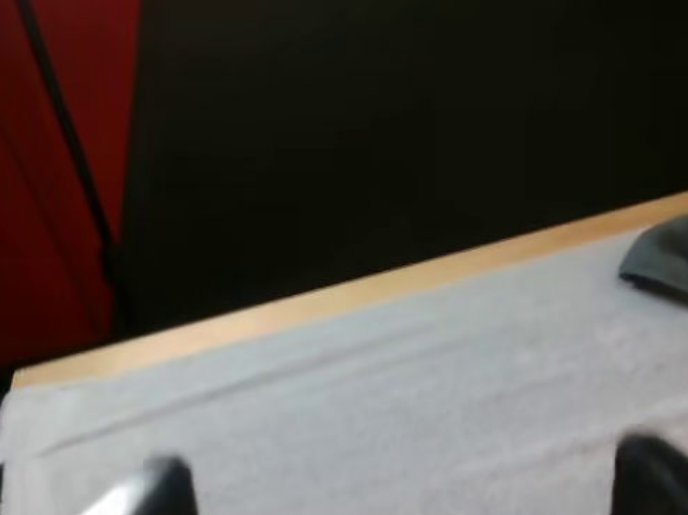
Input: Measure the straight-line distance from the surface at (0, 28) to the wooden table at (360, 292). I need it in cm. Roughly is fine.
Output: Around 66 cm, point to point.
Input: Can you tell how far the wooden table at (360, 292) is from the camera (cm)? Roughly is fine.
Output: Approximately 85 cm.
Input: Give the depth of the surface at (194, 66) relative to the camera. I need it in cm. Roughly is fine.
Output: 121 cm from the camera.
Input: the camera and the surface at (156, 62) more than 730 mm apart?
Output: Yes
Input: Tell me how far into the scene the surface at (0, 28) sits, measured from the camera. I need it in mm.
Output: 1160 mm or so.
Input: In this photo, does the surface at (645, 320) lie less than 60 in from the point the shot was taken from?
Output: Yes
